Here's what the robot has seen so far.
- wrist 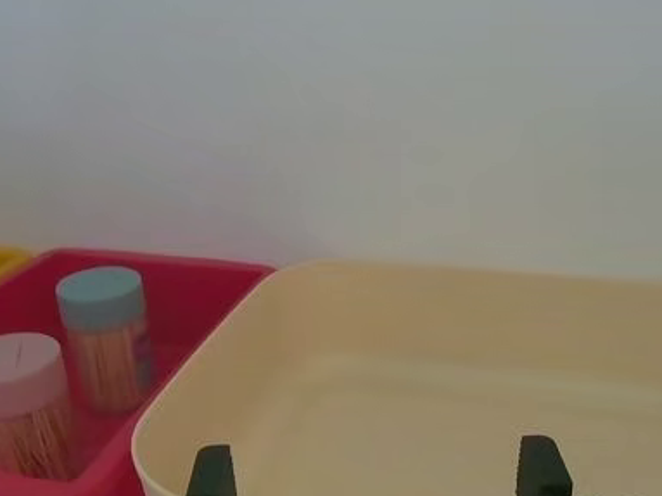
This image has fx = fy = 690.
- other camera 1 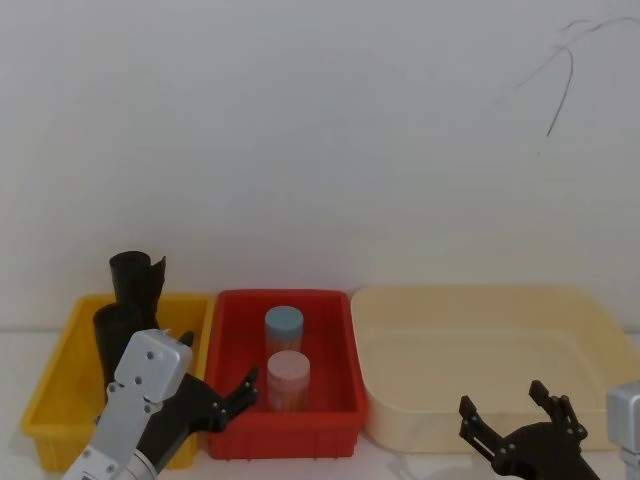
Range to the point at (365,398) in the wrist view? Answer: 17.3 inches.
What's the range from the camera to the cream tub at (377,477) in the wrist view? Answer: 14.4 inches.
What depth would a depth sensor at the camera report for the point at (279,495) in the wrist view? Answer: 14.0 inches.
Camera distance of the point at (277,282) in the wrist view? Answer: 17.4 inches.
